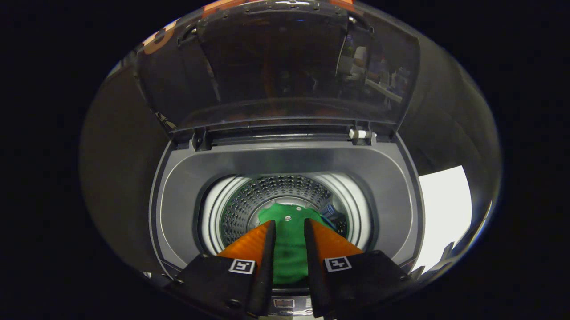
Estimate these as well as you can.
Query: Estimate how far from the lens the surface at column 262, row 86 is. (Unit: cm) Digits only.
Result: 14.3
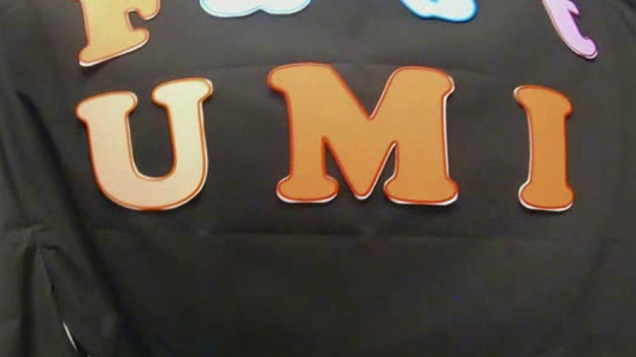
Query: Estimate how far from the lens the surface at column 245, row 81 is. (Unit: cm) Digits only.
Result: 87.9
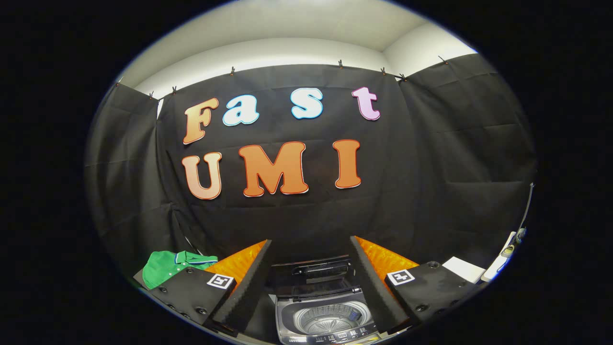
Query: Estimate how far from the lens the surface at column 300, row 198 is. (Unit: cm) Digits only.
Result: 91.0
